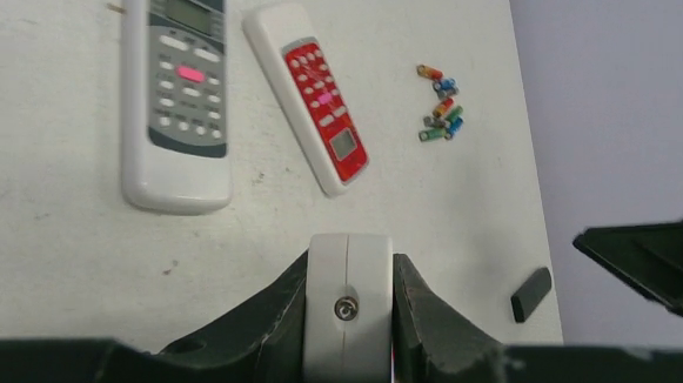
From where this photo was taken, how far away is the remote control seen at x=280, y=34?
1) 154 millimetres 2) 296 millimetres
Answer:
2) 296 millimetres
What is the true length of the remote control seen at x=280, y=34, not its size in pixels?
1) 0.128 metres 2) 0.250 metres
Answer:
1) 0.128 metres
